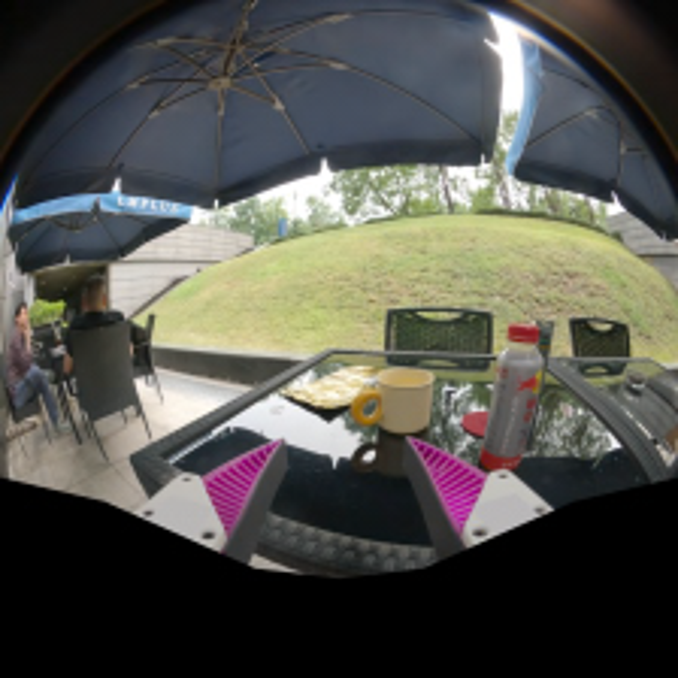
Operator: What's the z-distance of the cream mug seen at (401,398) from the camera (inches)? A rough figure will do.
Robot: 14
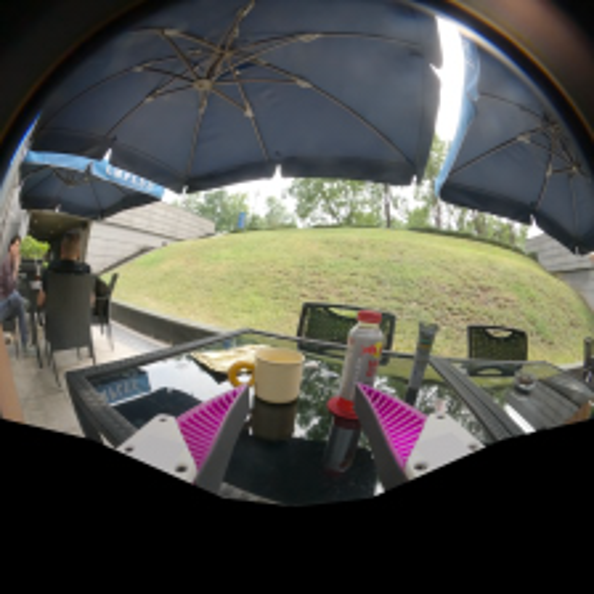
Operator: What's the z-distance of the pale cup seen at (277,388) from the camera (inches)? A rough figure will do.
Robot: 15
